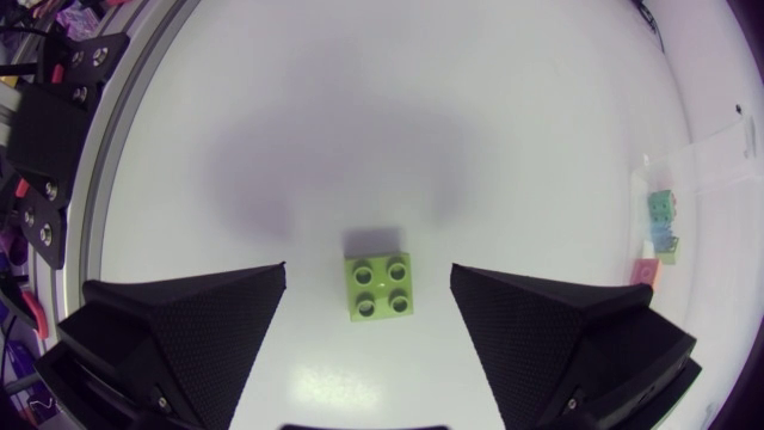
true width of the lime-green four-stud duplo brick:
3 cm
